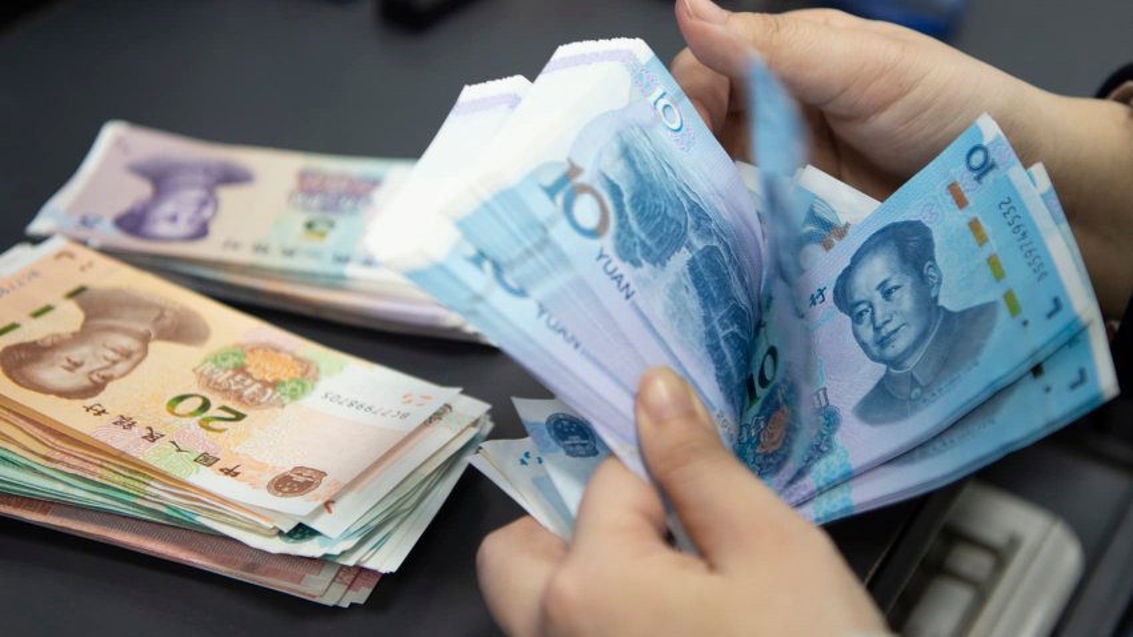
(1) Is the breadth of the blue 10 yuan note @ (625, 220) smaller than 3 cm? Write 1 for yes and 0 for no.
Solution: 0
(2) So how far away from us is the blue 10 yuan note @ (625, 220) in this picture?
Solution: 16.2 in
